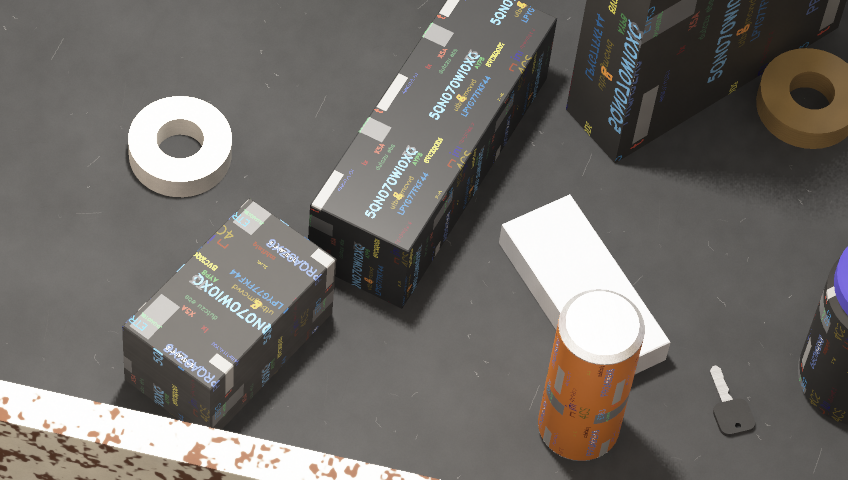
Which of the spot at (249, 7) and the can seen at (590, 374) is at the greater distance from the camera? The spot at (249, 7) is the more distant one.
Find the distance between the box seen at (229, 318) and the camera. The depth is 182 cm.
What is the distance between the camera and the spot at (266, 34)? Roughly 202 cm from the viewpoint.
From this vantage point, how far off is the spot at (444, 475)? About 185 cm from the camera.
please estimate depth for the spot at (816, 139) The depth is 199 cm.
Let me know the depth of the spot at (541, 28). Roughly 195 cm.
